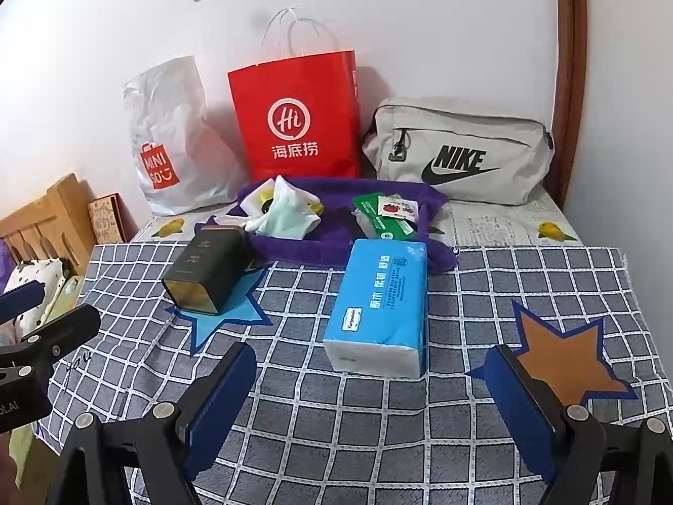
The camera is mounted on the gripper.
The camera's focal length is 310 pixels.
1. i wonder if the blue tissue pack @ x=377, y=326 is wider than 200mm
No.
2. Which is nearest the camera out of the green packet @ x=388, y=228 and the dark box @ x=205, y=274?
The dark box is closest.
